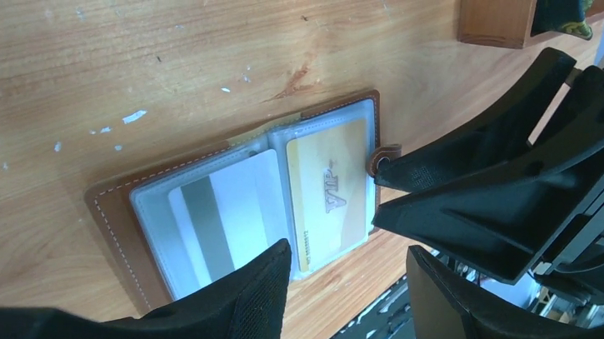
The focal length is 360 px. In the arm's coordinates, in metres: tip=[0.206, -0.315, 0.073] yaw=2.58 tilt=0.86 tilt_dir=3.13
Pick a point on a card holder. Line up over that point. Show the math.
Card holder: at (132, 200)
Going straight down, the gripper lands at: (275, 205)
Error right in the image ≈ -0.063 m
Error up in the image ≈ 0.024 m
Image right, in the arm's axes = (cos(yaw), sin(yaw)) = (cos(2.58), sin(2.58)) = (-0.846, 0.533)
Image up, in the arm's axes = (-sin(yaw), cos(yaw)) = (-0.533, -0.846)
Move = error right · image right + error up · image up = -0.063 · (-0.846, 0.533) + 0.024 · (-0.533, -0.846) = (0.041, -0.054) m
Target = tip + move = (0.206, -0.315) + (0.041, -0.054) = (0.247, -0.369) m
Distance to move = √(0.041² + (-0.054)²) = 0.068 m
Lined up already (within 0.02 m)? 0.068 ≥ 0.02, so no
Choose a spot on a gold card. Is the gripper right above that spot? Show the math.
Gold card: at (327, 153)
Going straight down, the gripper lands at: (275, 205)
Error right in the image ≈ 0.034 m
Error up in the image ≈ 0.020 m
Image right, in the arm's axes = (cos(yaw), sin(yaw)) = (cos(2.58), sin(2.58)) = (-0.846, 0.533)
Image up, in the arm's axes = (-sin(yaw), cos(yaw)) = (-0.533, -0.846)
Move = error right · image right + error up · image up = 0.034 · (-0.846, 0.533) + 0.020 · (-0.533, -0.846) = (-0.039, 0.001) m
Target = tip + move = (0.206, -0.315) + (-0.039, 0.001) = (0.167, -0.314) m
Distance to move = √((-0.039)² + 0.001²) = 0.039 m
Lined up (within 0.02 m)? 0.039 ≥ 0.02, so no
